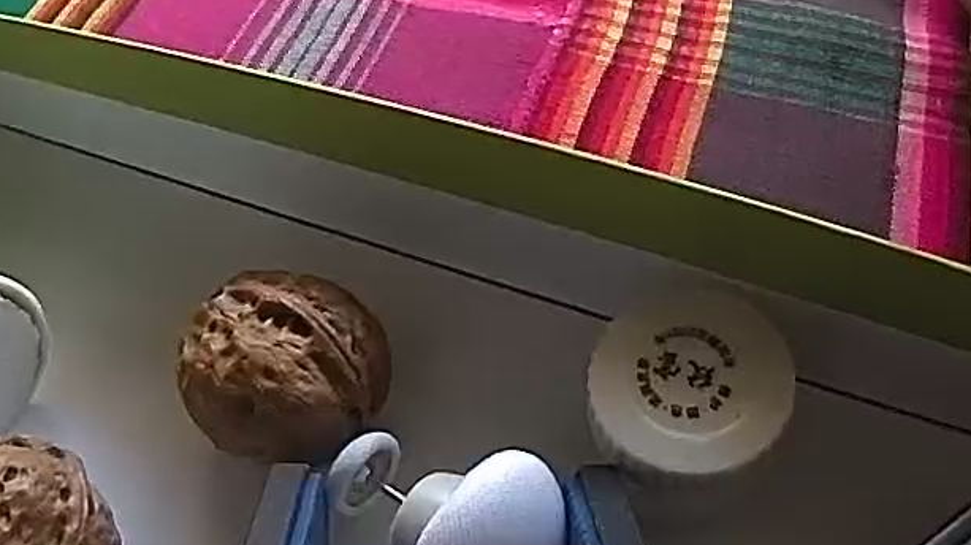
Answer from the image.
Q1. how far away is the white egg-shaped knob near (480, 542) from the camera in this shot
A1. 4.1 inches

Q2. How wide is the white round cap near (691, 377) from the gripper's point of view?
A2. 1.1 inches

